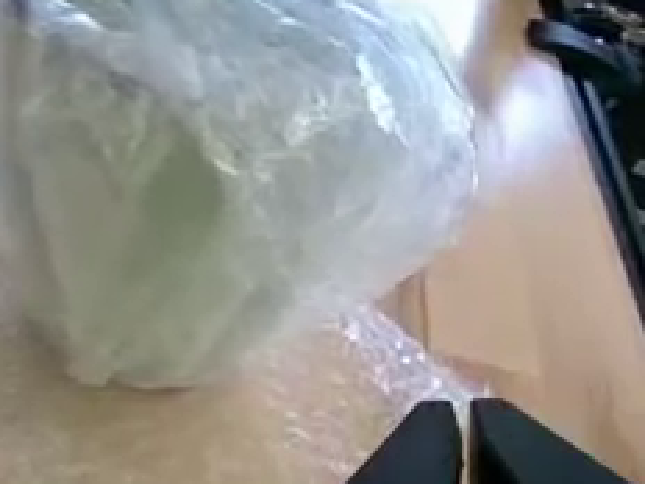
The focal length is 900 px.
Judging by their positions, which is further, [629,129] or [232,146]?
[629,129]

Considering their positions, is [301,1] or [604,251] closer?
[301,1]

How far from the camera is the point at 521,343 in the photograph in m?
0.332

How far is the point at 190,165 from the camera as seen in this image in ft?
0.582

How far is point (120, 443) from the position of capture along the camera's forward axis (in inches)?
9.59

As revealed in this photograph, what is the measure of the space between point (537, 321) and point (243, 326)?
0.170 meters

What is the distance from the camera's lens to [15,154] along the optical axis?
0.191 meters

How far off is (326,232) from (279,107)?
0.097 feet

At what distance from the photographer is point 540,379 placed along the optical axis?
32.1 centimetres

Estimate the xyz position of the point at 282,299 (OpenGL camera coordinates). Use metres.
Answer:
(-0.009, -0.013, -0.204)

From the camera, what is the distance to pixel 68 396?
0.250 meters

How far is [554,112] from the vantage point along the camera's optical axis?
0.489 meters

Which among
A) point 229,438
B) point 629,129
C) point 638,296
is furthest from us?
point 629,129

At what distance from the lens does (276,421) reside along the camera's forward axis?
26.7cm

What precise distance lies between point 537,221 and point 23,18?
0.273 meters

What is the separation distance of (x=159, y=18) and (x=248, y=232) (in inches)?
1.79

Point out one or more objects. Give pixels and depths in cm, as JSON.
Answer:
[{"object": "mug", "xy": [198, 148], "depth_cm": 17.5}]

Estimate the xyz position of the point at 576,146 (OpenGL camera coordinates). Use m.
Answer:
(0.133, 0.049, -0.467)
